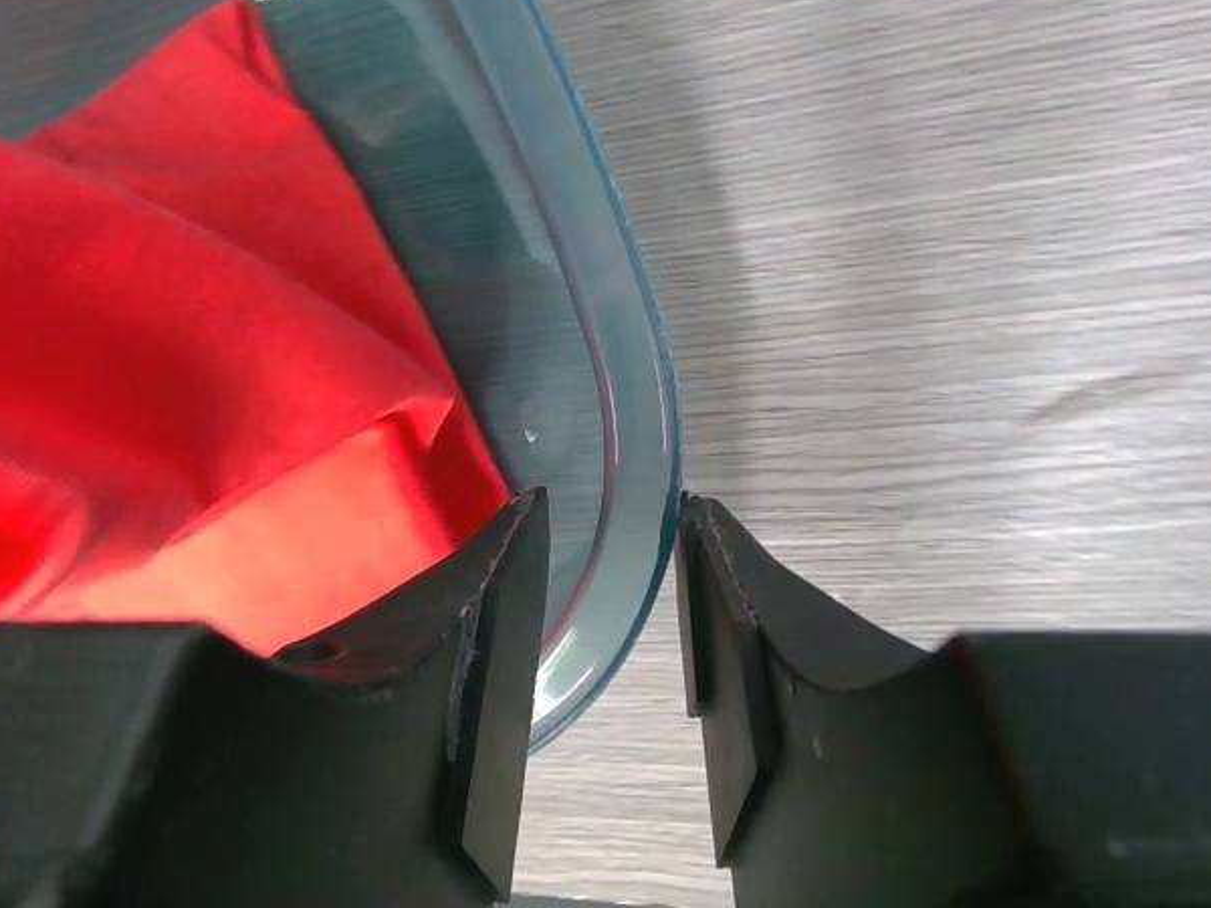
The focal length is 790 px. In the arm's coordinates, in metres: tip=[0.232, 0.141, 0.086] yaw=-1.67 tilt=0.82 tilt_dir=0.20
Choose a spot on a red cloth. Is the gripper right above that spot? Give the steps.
Red cloth: at (164, 344)
Spot straight below the gripper: (683, 472)
Offset right in the picture ≈ -0.119 m
Offset up in the picture ≈ 0.031 m
Picture right, in the arm's axes = (cos(yaw), sin(yaw)) = (cos(-1.67), sin(-1.67)) = (-0.099, -0.995)
Picture up, in the arm's axes = (-sin(yaw), cos(yaw)) = (0.995, -0.099)
Move = offset right · picture right + offset up · picture up = -0.119 · (-0.099, -0.995) + 0.031 · (0.995, -0.099) = (0.043, 0.115) m
New position = tip + move = (0.232, 0.141) + (0.043, 0.115) = (0.275, 0.256) m
Distance to move = √(0.043² + 0.115²) = 0.123 m
Lined up (within 0.02 m)? 0.123 ≥ 0.02, so no
